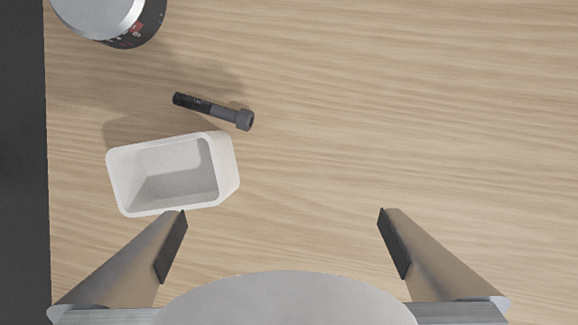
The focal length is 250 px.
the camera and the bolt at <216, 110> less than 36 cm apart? yes
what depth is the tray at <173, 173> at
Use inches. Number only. 9.5
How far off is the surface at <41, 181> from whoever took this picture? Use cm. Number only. 102.0
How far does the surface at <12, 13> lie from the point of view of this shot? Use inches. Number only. 36.2
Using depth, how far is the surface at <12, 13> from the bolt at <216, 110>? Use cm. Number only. 128.4
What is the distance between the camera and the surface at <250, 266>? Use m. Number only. 0.251
